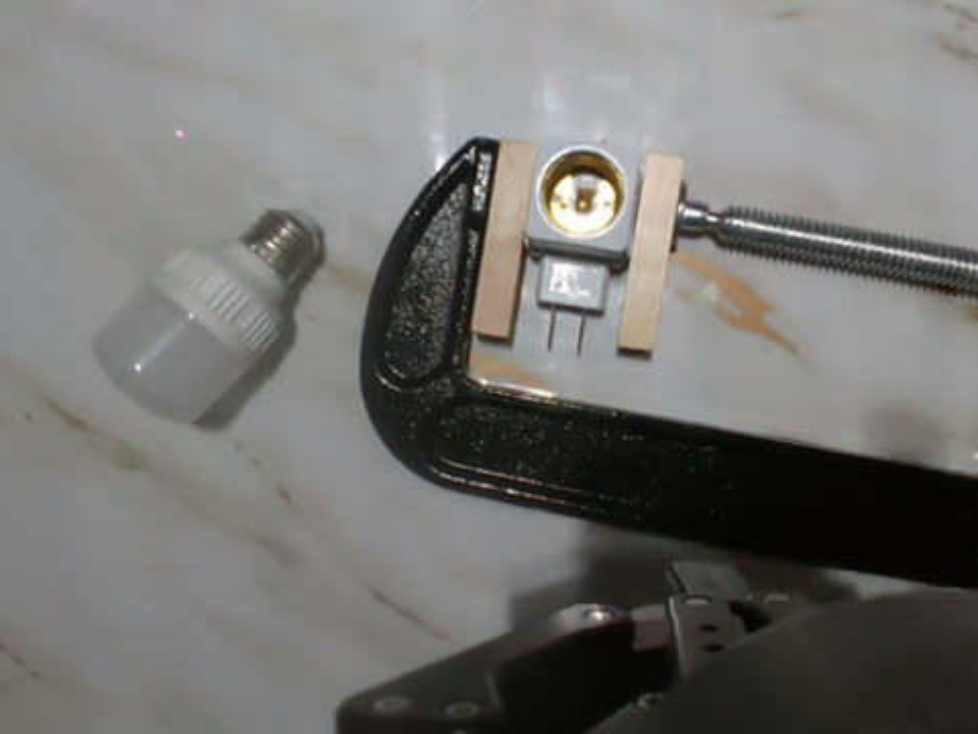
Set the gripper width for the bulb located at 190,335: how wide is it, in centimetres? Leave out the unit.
4.6
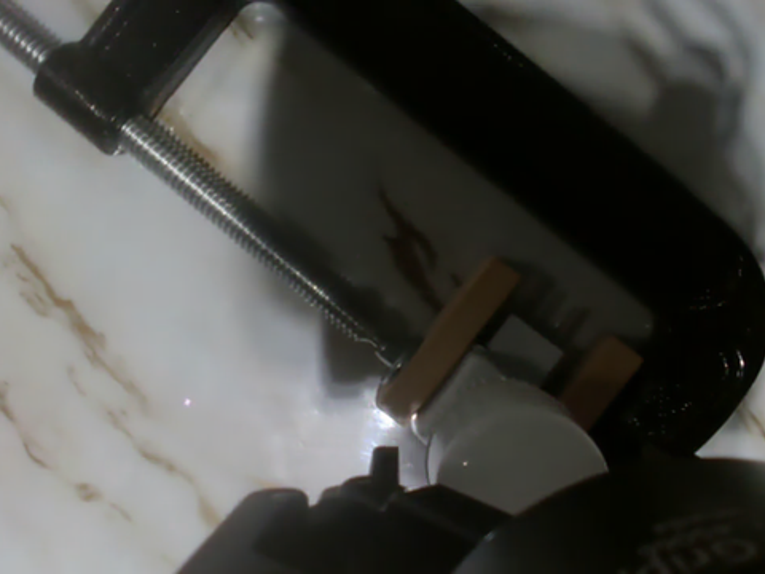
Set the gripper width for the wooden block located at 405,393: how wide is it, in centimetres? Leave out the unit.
1.7
